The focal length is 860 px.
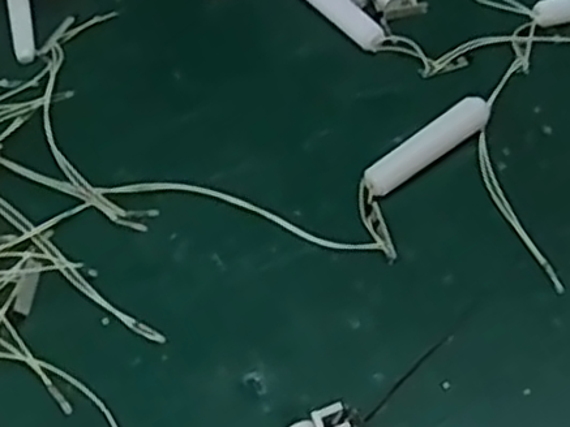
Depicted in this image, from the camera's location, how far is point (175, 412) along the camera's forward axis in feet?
1.327

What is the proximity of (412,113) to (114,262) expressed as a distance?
19.8 centimetres

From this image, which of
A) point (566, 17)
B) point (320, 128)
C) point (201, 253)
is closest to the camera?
point (201, 253)

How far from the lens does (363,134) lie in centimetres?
51.5

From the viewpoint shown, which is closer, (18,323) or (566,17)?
(18,323)

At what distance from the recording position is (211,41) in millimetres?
573

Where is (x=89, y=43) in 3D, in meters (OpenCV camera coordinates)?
(-0.129, -0.113, 0.566)

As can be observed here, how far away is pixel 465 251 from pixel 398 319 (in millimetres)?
56

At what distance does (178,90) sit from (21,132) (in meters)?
0.099

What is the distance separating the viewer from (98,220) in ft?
1.561

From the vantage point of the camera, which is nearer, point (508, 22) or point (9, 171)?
point (9, 171)

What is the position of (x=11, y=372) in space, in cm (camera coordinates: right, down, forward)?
(-13.1, 7.6, 41.8)

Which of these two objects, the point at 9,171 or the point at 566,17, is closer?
the point at 9,171

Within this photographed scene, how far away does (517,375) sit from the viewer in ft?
1.369

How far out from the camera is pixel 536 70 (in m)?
0.547

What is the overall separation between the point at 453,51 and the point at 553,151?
100 millimetres

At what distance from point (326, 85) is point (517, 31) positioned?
0.450 feet

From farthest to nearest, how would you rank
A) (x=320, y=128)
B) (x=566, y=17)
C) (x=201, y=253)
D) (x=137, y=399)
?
(x=566, y=17), (x=320, y=128), (x=201, y=253), (x=137, y=399)

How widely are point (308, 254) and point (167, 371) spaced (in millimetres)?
97

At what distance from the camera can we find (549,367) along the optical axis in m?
0.418

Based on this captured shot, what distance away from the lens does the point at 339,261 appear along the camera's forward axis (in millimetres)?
460

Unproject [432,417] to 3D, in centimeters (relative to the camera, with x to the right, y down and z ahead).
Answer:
(6.8, 9.4, 40.7)

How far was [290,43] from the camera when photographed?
57.1 cm
